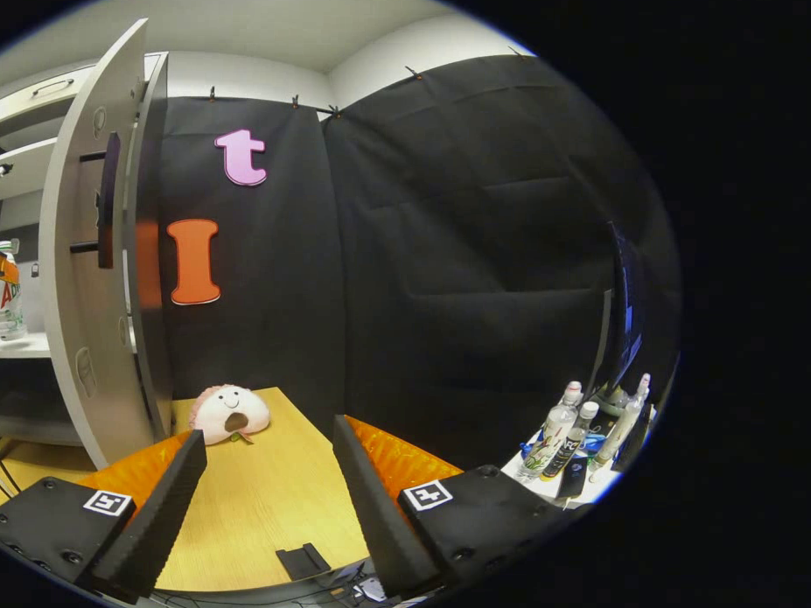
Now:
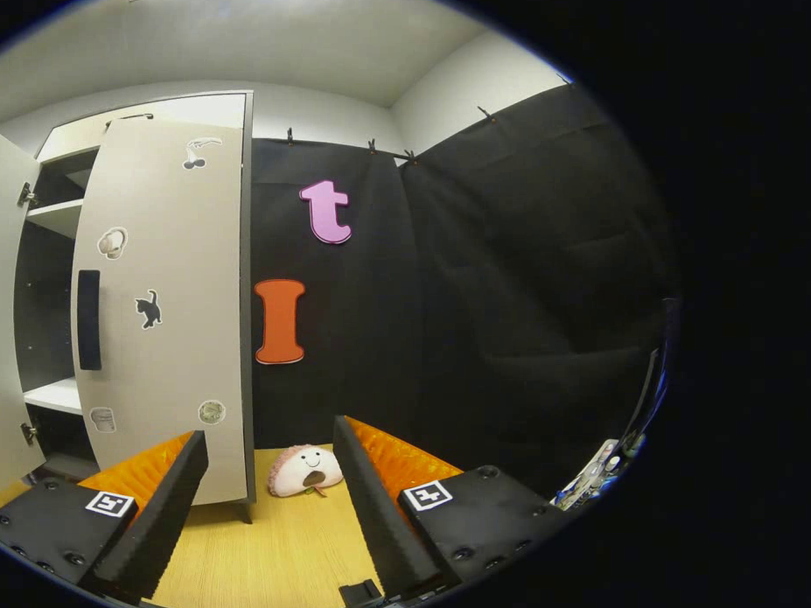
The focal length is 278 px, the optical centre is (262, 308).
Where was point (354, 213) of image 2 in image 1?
[270, 159]
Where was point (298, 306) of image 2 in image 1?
[212, 245]
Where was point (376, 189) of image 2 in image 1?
[294, 137]
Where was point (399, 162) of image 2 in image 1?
[322, 115]
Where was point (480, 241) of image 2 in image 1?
[400, 183]
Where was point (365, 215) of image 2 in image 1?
[281, 160]
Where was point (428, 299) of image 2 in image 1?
[347, 240]
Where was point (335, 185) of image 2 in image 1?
[252, 133]
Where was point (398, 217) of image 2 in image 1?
[316, 163]
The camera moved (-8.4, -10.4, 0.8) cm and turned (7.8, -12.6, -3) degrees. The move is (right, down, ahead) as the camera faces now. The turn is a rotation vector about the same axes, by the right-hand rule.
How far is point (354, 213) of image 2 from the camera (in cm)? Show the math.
In image 1: (270, 159)
Lens distortion: too large to triangulate
Estimated depth: about 100.0 cm
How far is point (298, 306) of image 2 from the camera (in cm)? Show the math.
In image 1: (212, 245)
Lens distortion: too large to triangulate
Estimated depth: about 95.4 cm
